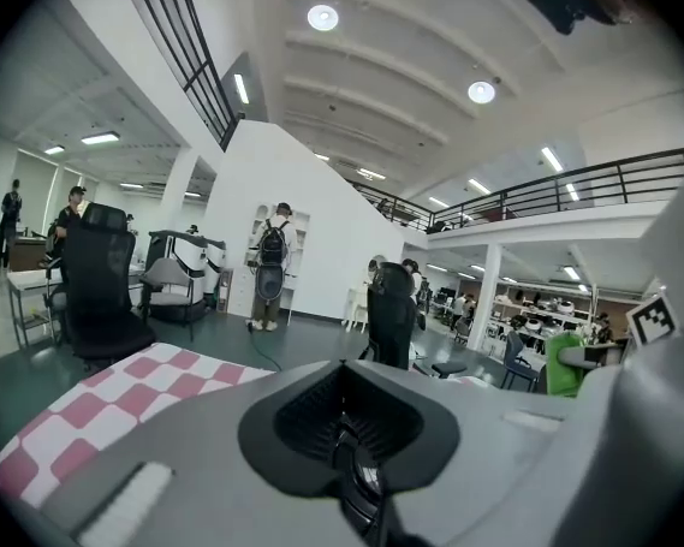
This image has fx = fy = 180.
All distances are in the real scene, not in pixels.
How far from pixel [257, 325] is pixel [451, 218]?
around 5.41 m
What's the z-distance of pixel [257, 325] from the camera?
around 2.28 m
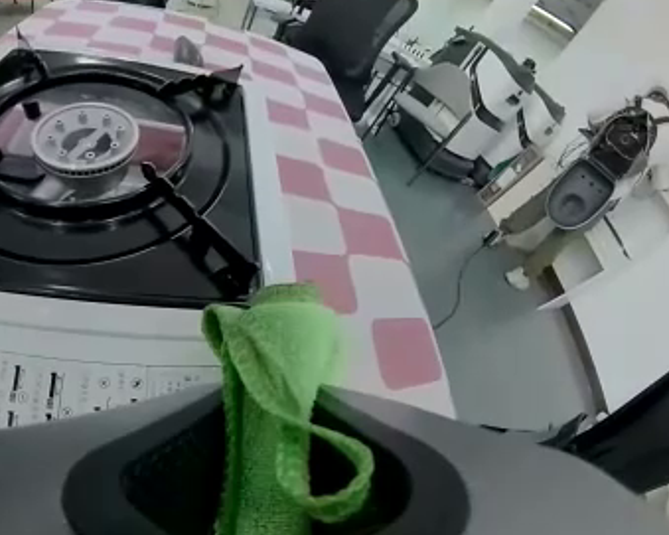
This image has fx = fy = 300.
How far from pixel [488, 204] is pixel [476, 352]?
around 1.61 m
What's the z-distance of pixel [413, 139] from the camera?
around 2.28 m
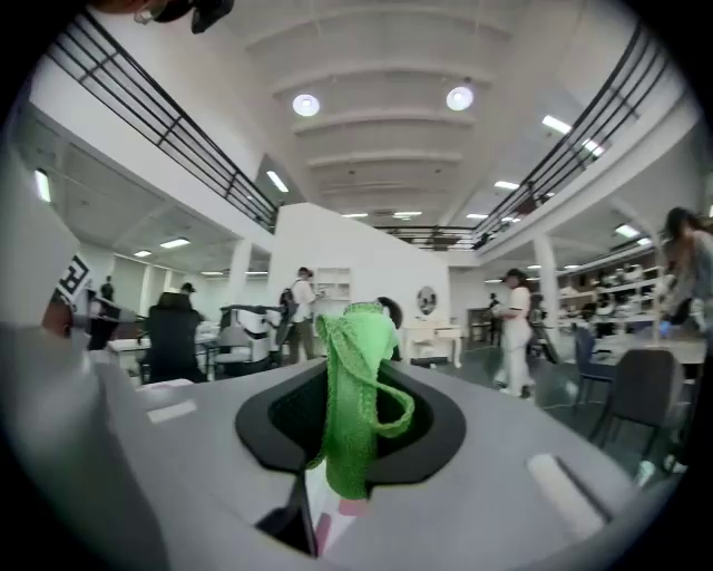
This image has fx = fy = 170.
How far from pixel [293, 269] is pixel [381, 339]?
around 3.63 m
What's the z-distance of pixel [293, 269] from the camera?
around 3.45 m
